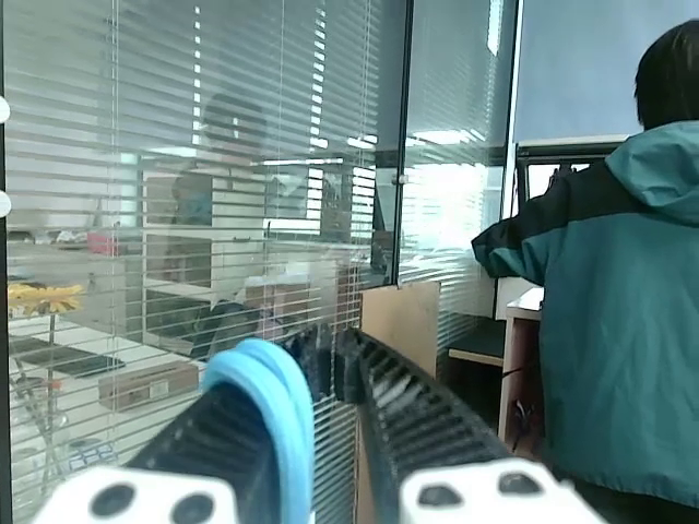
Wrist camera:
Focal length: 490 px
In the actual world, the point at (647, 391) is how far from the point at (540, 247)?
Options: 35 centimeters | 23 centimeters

35 centimeters

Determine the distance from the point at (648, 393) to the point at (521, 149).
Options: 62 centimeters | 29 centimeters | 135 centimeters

135 centimeters

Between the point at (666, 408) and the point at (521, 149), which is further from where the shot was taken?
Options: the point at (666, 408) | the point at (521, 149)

the point at (521, 149)

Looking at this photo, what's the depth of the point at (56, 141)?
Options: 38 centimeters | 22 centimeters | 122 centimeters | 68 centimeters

68 centimeters

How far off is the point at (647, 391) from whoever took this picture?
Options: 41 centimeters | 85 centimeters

85 centimeters

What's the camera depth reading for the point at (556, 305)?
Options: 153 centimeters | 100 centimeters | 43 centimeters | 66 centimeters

100 centimeters

